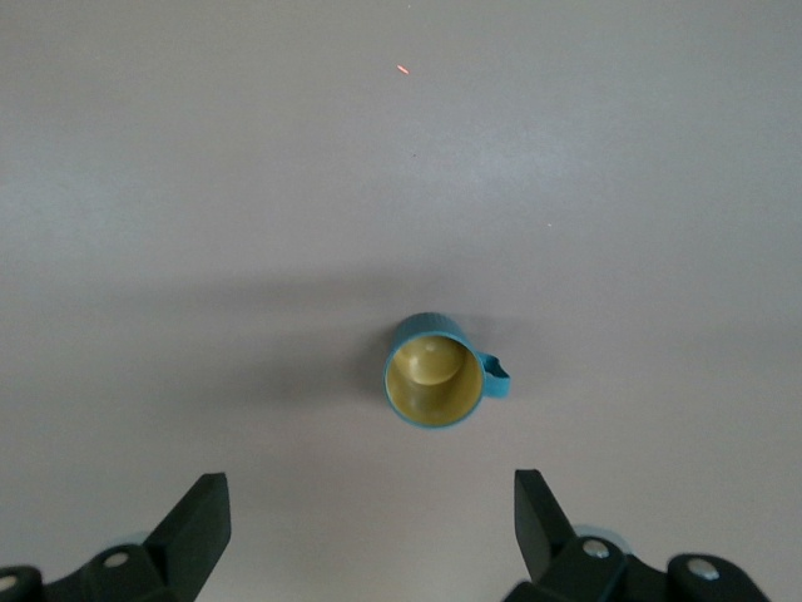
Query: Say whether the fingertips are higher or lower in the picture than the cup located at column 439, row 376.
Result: lower
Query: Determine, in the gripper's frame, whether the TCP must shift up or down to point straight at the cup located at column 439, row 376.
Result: down
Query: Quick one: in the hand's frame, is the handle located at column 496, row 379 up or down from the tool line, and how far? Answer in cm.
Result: down: 2.9 cm
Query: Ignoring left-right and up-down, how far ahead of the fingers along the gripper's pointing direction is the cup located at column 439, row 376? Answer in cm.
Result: 30.6 cm
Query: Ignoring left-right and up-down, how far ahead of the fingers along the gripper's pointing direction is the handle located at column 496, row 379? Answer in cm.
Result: 22.9 cm
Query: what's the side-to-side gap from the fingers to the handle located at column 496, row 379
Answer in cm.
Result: right: 8.9 cm
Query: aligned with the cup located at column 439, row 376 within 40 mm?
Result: nope
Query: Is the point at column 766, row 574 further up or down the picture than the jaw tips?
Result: down
